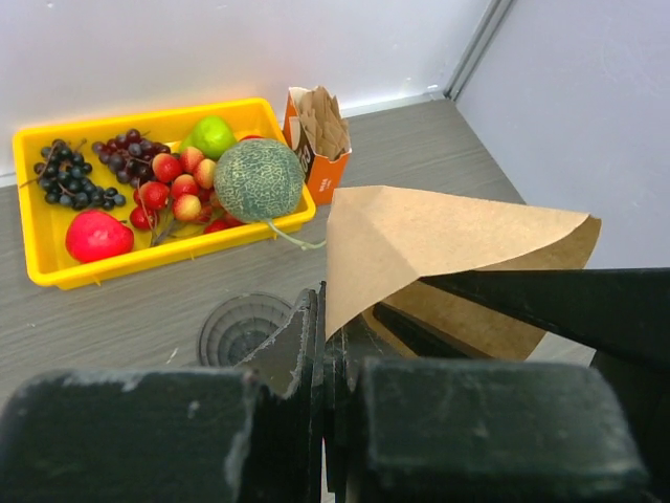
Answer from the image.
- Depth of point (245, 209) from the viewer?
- 20.8 inches
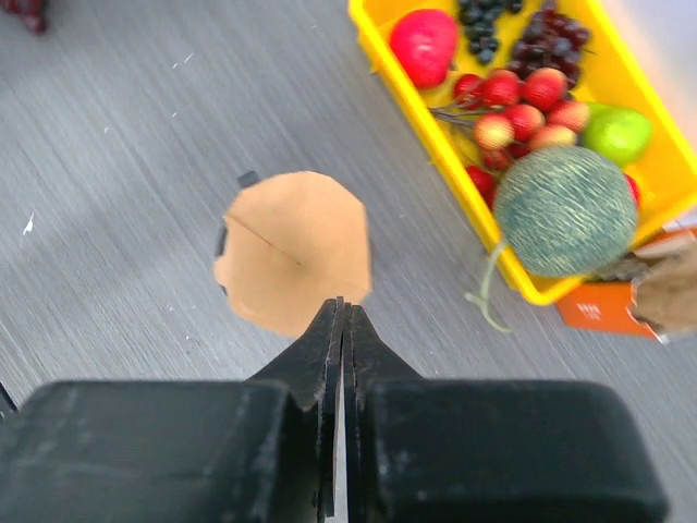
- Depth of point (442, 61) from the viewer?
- 17.0 inches
